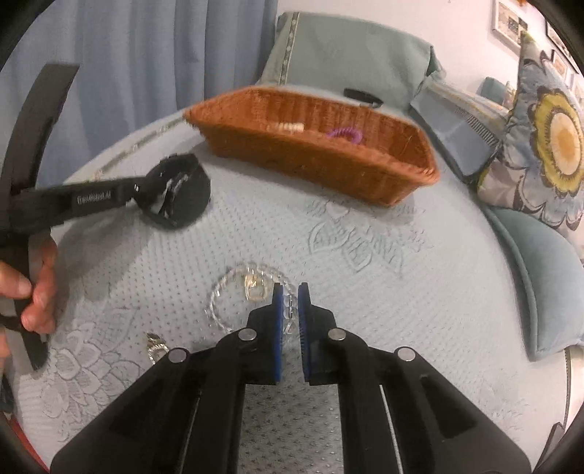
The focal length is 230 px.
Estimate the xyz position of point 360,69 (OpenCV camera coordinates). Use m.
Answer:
(0.325, -0.793, 0.808)

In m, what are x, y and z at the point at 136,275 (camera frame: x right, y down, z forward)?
(-0.119, 0.029, 0.142)

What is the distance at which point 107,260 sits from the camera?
5.69 inches

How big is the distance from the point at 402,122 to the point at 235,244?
29.7 centimetres

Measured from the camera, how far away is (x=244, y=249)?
17.0cm

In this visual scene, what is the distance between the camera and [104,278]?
13.4 centimetres

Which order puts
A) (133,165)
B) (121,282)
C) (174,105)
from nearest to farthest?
(121,282)
(133,165)
(174,105)

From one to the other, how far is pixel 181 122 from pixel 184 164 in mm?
296

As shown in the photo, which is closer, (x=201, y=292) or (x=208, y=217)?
(x=201, y=292)

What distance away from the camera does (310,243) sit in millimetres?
180

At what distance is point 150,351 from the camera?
0.11 metres

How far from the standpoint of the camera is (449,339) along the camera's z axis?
5.11 inches

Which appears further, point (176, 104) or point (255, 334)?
point (176, 104)

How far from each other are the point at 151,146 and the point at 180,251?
9.88 inches

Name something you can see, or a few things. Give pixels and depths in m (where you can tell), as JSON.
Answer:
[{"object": "basket", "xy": [310, 160], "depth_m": 0.209}, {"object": "clear bead bracelet", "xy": [219, 292]}, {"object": "watch", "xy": [190, 197], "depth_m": 0.173}]

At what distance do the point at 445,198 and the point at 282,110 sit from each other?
0.981 ft

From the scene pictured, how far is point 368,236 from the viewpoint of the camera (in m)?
0.19

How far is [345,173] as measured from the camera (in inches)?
7.99
